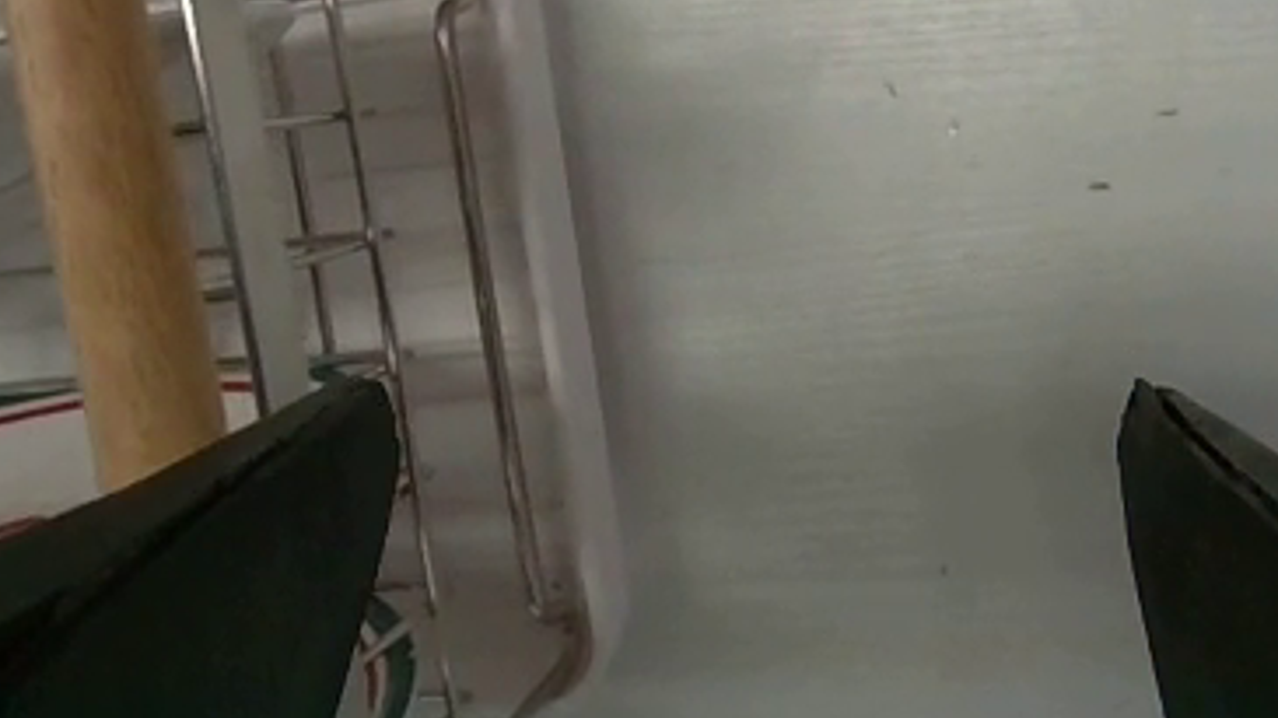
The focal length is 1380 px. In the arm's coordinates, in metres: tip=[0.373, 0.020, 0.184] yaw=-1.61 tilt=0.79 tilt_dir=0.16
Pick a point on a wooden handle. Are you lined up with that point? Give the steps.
Wooden handle: pixel (85, 50)
Spot straight below the gripper: (934, 246)
Error right in the image ≈ -0.074 m
Error up in the image ≈ 0.039 m
Image right, in the arm's axes = (cos(yaw), sin(yaw)) = (cos(-1.61), sin(-1.61)) = (-0.039, -0.999)
Image up, in the arm's axes = (-sin(yaw), cos(yaw)) = (0.999, -0.039)
Move = error right × image right + error up × image up = -0.074 × (-0.039, -0.999) + 0.039 × (0.999, -0.039) = (0.042, 0.072) m
New position = tip + move = (0.373, 0.020) + (0.042, 0.072) = (0.415, 0.092) m
Distance to move = √(0.042² + 0.072²) = 0.083 m
Lined up (within 0.02 m)? 0.083 ≥ 0.02, so no
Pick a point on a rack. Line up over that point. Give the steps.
Rack: pixel (397, 120)
Spot straight below the gripper: (934, 246)
Error right in the image ≈ -0.126 m
Error up in the image ≈ 0.028 m
Image right, in the arm's axes = (cos(yaw), sin(yaw)) = (cos(-1.61), sin(-1.61)) = (-0.039, -0.999)
Image up, in the arm's axes = (-sin(yaw), cos(yaw)) = (0.999, -0.039)
Move = error right × image right + error up × image up = -0.126 × (-0.039, -0.999) + 0.028 × (0.999, -0.039) = (0.033, 0.125) m
New position = tip + move = (0.373, 0.020) + (0.033, 0.125) = (0.406, 0.145) m
Distance to move = √(0.033² + 0.125²) = 0.129 m
Lined up before the move (within 0.02 m)? 0.129 ≥ 0.02, so no
